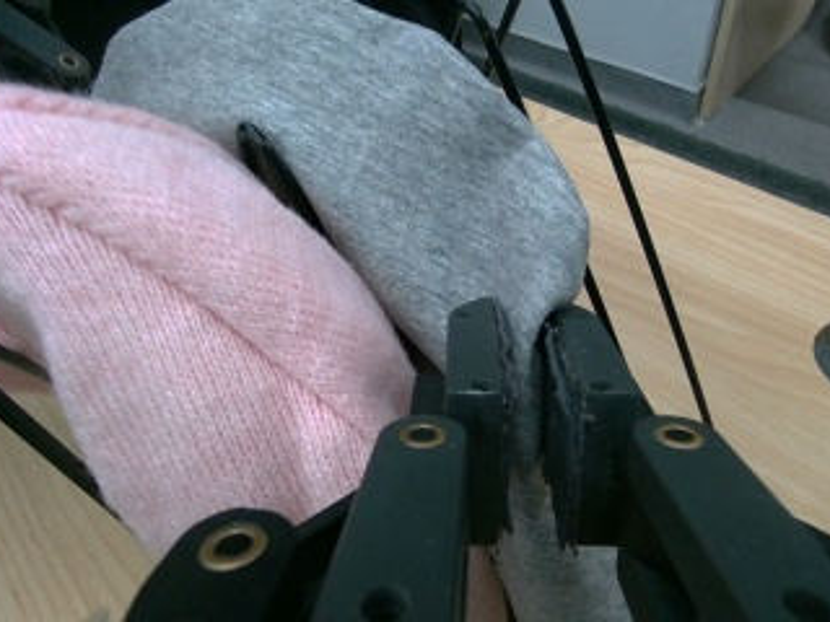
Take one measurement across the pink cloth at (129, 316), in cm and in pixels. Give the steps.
Physical span ~ 4.4 cm
Edge pixels: (54, 386), (263, 192)
Apparent span = sqrt((263 - 54)**2 + (386 - 192)**2) = 285 px
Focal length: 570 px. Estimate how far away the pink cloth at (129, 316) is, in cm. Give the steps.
Distance = focal length * physical span / apparent span = 570 * 4.4 / 285 = 8.8 cm
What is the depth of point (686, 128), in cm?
133.7
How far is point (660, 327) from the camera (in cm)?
28.7
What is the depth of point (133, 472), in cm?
8.6
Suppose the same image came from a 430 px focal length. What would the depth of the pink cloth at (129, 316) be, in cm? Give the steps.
Distance = focal length * physical span / apparent span = 430 * 4.4 / 285 = 6.6 cm
